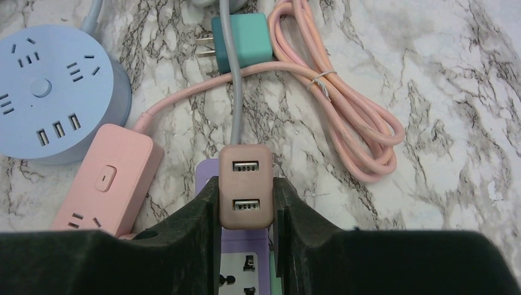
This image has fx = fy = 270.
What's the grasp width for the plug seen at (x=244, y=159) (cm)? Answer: 2.5 cm
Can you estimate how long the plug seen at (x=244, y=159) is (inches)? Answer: 1.5 in
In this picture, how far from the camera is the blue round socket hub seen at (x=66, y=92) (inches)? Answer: 7.7 in
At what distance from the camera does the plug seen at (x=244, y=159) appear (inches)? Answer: 5.0 in
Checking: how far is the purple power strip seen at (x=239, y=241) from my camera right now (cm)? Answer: 17.6 cm
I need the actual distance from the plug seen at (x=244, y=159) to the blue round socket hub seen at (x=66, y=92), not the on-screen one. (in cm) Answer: 16.2 cm
